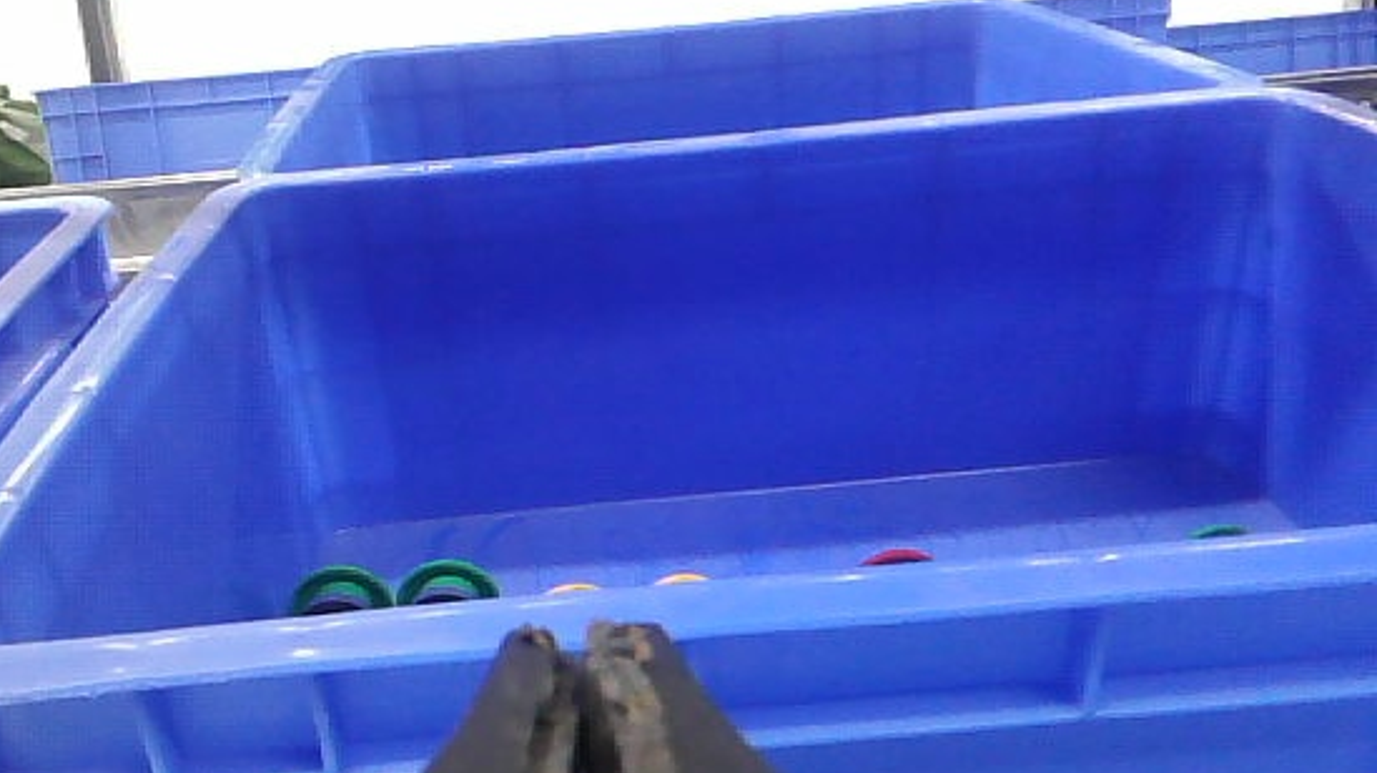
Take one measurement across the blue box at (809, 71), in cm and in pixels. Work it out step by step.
True size ~ 43.7 cm
Edges: (277, 118), (1144, 42)
Size in the image = sqrt((1144 - 277)**2 + (118 - 42)**2) = 870 px
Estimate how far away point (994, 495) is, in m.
0.53
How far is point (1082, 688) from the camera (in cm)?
21.6
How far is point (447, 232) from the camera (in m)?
0.49
